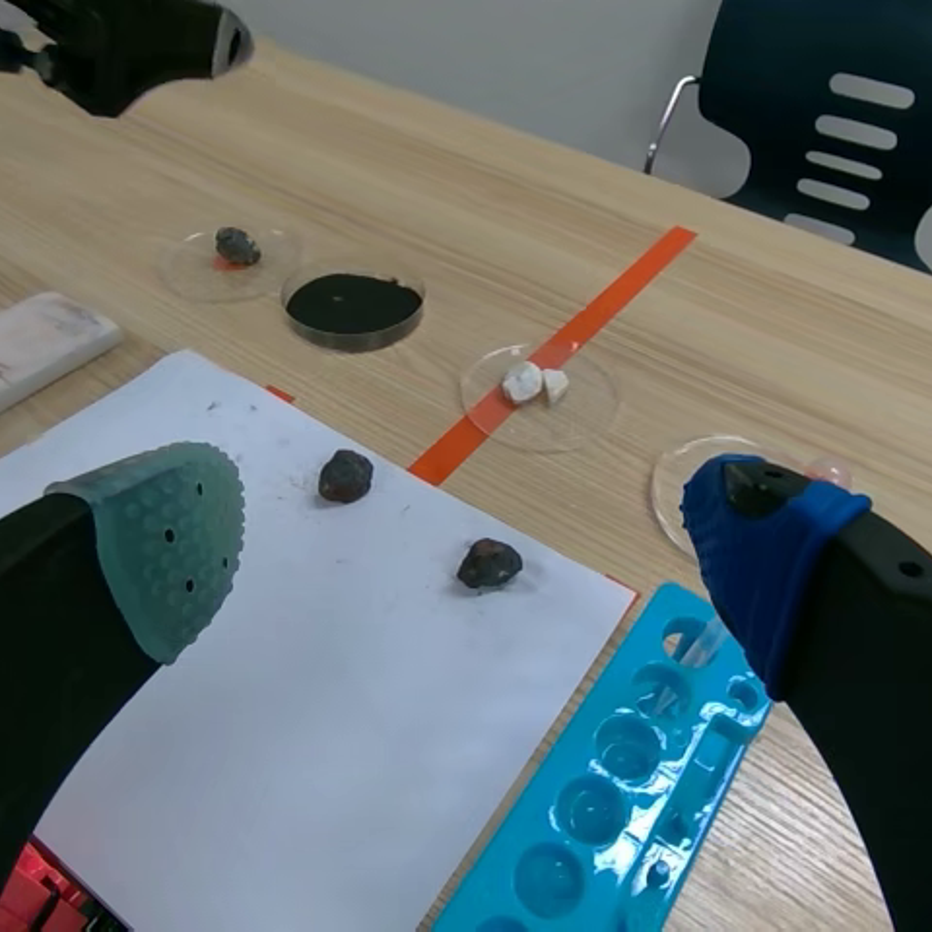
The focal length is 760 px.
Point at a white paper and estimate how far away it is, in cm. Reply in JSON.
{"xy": [251, 682], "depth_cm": 30.9}
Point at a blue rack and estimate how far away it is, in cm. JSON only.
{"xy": [632, 797], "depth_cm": 22.3}
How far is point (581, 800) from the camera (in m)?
0.226
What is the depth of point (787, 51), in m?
0.978
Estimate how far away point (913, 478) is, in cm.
41.7
